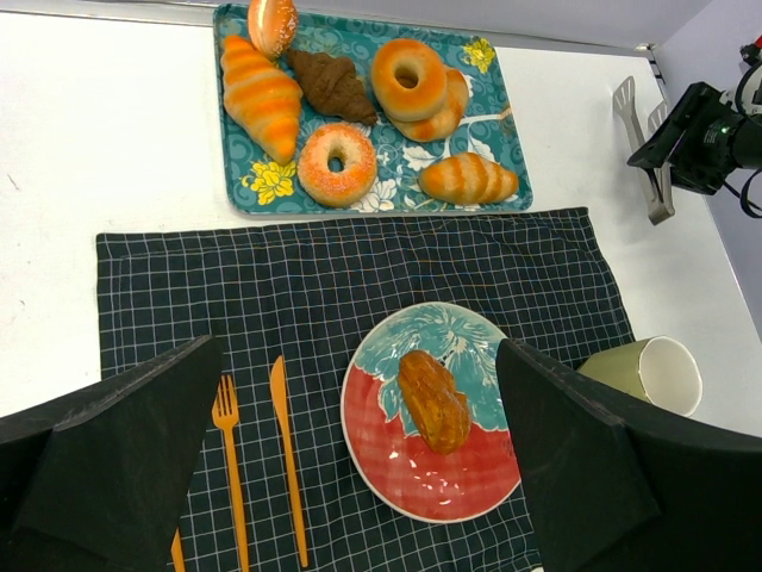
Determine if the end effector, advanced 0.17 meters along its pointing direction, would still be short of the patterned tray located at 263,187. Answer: Yes.
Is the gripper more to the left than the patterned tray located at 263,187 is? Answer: No.
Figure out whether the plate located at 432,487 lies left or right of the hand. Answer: Right.
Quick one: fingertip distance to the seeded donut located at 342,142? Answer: ~0.398 meters.
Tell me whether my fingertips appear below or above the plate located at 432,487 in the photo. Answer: Above.
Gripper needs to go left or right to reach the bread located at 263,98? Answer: Left.
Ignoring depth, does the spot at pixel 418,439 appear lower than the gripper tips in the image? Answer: Yes.
